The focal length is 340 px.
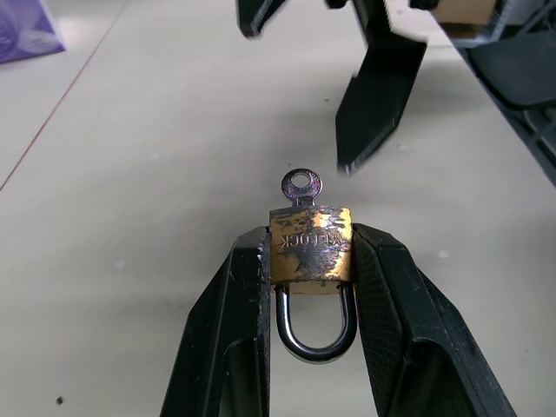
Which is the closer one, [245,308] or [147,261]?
[245,308]

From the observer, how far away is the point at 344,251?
8.9cm

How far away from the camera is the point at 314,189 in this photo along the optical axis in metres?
0.110

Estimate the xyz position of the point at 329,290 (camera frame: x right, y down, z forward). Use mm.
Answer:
(15, 22, 95)

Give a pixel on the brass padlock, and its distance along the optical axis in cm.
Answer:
(310, 246), 8.9 cm

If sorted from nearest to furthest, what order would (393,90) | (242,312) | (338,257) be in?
(242,312) → (338,257) → (393,90)

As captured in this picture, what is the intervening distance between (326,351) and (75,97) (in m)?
0.318

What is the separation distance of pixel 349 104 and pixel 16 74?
0.349m

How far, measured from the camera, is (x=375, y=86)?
0.141m

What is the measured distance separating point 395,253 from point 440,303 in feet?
0.046

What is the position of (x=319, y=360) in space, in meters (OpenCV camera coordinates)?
(0.011, 0.038, 0.087)

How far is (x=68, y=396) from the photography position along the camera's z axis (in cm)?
14.7

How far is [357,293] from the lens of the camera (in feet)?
0.293

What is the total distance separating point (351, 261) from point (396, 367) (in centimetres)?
3.1

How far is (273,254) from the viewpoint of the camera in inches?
3.61

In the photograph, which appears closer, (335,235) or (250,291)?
(250,291)

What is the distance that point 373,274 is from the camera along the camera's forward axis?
0.075 metres

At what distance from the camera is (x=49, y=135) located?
0.878ft
